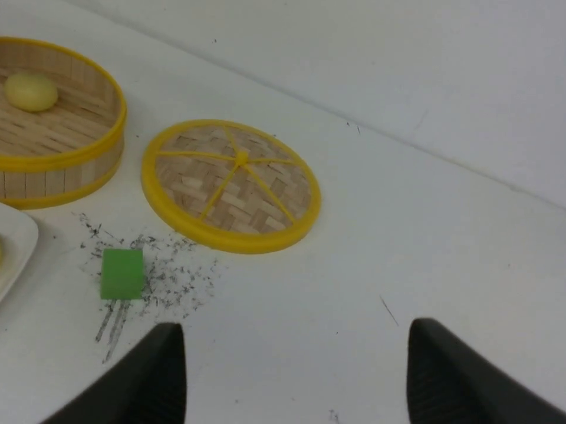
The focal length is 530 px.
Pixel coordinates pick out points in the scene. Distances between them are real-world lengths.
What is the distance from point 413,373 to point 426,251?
593mm

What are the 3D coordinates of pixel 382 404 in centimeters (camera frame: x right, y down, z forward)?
(9.3, 18.1, 50.1)

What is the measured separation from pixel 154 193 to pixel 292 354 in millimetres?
231

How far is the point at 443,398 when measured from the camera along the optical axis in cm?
9.7

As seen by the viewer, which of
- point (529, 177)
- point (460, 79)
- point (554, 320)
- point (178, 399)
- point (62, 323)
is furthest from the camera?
point (529, 177)

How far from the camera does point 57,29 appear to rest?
2.614 ft

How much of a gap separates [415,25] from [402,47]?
0.036m

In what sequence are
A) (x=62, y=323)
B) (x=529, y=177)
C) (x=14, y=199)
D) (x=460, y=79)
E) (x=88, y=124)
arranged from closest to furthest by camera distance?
1. (x=62, y=323)
2. (x=14, y=199)
3. (x=88, y=124)
4. (x=460, y=79)
5. (x=529, y=177)

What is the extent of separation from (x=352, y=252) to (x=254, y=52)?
1.241ft

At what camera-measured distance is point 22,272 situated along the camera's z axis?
48.4cm

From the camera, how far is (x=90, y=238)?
0.536 m

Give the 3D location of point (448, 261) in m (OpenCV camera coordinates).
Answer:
(0.210, 0.063, 0.682)

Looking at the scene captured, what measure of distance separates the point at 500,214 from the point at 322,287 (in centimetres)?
35.6

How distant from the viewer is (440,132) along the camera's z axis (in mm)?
844

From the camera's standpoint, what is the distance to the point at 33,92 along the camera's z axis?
575mm

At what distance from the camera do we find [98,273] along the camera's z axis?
510 mm

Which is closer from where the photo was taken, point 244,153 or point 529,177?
point 244,153

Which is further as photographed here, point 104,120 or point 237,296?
point 104,120

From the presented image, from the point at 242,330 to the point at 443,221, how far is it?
362 mm

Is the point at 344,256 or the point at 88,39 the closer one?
the point at 344,256

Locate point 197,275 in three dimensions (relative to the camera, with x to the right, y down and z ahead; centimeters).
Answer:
(-8.8, 6.5, 54.5)

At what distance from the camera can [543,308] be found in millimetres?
674

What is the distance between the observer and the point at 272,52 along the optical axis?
0.831m
